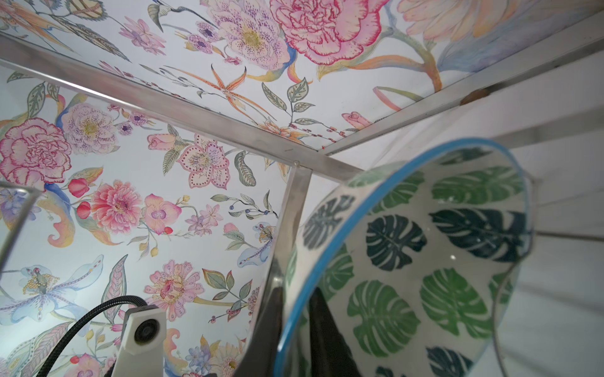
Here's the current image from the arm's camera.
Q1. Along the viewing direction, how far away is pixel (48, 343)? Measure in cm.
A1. 51.6 centimetres

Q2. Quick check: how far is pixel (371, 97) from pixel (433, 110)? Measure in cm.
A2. 10.2 centimetres

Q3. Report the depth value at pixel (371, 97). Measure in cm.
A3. 33.4 centimetres

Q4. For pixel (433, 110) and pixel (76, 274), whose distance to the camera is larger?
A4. pixel (76, 274)

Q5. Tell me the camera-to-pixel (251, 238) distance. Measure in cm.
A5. 64.8 centimetres

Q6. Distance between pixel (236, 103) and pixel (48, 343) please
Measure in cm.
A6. 71.7 centimetres

